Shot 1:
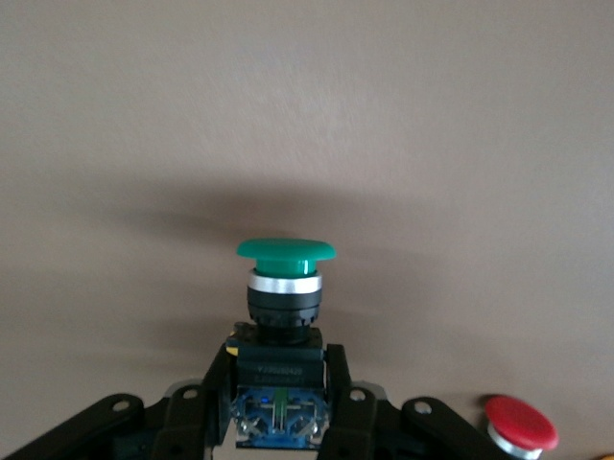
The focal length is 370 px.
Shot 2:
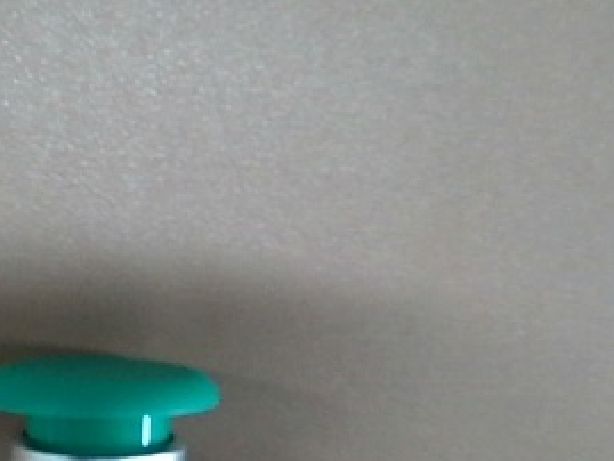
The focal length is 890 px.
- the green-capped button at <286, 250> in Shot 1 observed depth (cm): 14
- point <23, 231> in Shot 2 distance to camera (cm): 15
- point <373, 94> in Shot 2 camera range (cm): 17
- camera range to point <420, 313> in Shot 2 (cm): 17
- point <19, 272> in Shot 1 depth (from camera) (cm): 20
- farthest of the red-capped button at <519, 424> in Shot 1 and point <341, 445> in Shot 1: red-capped button at <519, 424> in Shot 1
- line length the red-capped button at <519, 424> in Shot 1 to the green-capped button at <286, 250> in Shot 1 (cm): 18
